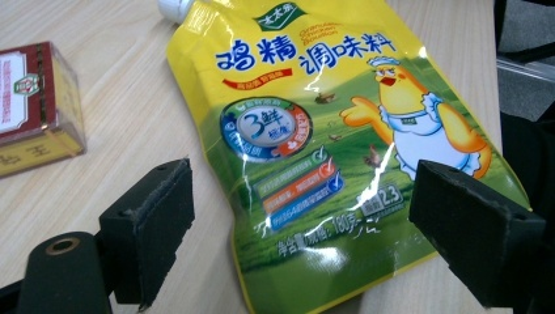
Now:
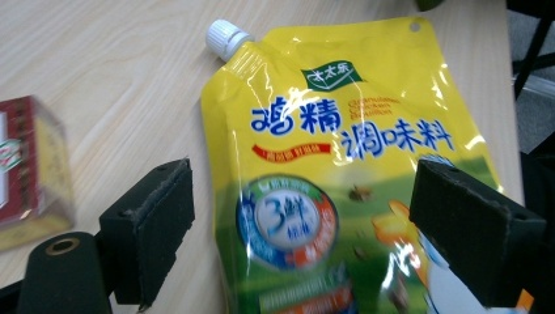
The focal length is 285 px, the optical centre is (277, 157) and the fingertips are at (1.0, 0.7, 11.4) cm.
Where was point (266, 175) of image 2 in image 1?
[240, 100]
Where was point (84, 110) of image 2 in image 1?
[94, 63]
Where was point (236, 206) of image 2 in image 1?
[219, 124]
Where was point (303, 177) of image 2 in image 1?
[273, 96]
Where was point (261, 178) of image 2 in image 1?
[236, 102]
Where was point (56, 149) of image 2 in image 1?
[70, 88]
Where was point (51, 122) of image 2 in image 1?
[66, 67]
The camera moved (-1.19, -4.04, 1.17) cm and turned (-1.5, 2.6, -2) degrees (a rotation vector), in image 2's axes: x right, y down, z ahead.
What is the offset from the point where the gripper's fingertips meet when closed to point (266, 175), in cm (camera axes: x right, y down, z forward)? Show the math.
Match in image 1: (240, 100)
Lens distortion: small
Without the rotation = (240, 100) rotated by (1.5, -2.6, 2) degrees = (229, 90)
Parallax in y = 90 - 175 = -85 px
Pixels from centre = 90 - 157 = -67 px
Depth = (focal length · move down - pixels from centre · move ahead) / parallax = (285 · (-4.04) - (-67) · 1.17) / (-85) = (-1151.4 - (-78.39)) / (-85) = -1073.01 / (-85) = 12.6 cm
Right of the camera = (x - centre x) · depth / focal length = (266 - 277) · 12.6 / 285 = -0.5 cm
Down from the camera = (y - centre y) · depth / focal length = (175 - 157) · 12.6 / 285 = 0.8 cm
From the fingertips = (right, down, depth) - fingertips = (-0.5, 0.8, 12.6) - (1.0, 0.7, 11.4) = (-1.5, 0.1, 1.2) cm
Between the fingers? maybe
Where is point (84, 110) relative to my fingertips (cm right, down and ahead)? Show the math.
Match in image 1: (94, 63)
Lens distortion: small
Without the rotation = (94, 63) rotated by (1.5, -2.6, 2) degrees = (77, 45)
Parallax in y = 45 - 110 = -65 px
Pixels from centre = 45 - 157 = -112 px
Depth = (focal length · move down - pixels from centre · move ahead) / parallax = (285 · (-4.04) - (-112) · 1.17) / (-65) = (-1151.4 - (-131.04)) / (-65) = -1020.36 / (-65) = 15.7 cm
Right of the camera ≈ -10.8 cm
Down from the camera ≈ -2.6 cm
From the fingertips = (right, down, depth) - fingertips = (-10.8, -2.6, 15.7) - (1.0, 0.7, 11.4) = (-11.8, -3.3, 4.3) cm
Between the fingers? no
